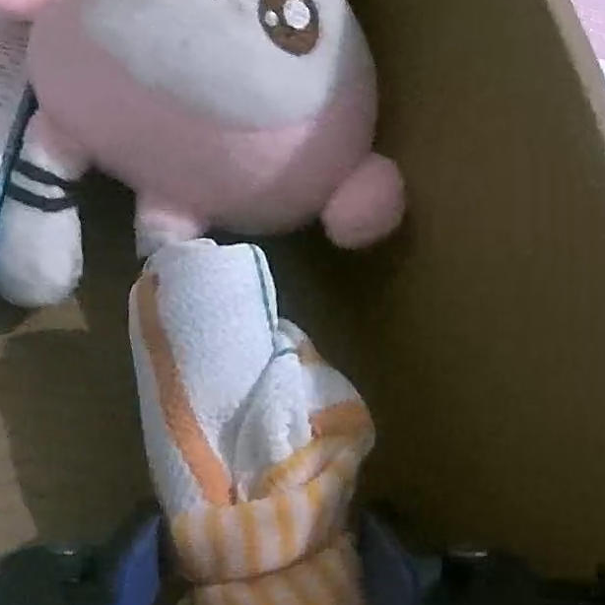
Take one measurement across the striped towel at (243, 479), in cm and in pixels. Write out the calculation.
Actual span ≈ 3.6 cm
Opposite edges: (156, 485), (357, 473)
Span in pixels = √((357 - 156)² + (485 - 473)²) = 201 px
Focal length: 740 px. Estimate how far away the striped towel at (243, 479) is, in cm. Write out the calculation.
Distance = focal length × actual span / span in pixels = 740 × 3.6 / 201 = 13.3 cm
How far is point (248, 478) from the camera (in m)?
0.13
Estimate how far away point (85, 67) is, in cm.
16.5
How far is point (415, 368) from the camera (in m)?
0.17
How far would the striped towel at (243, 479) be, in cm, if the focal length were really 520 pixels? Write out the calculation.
Distance = focal length × actual span / span in pixels = 520 × 3.6 / 201 = 9.3 cm
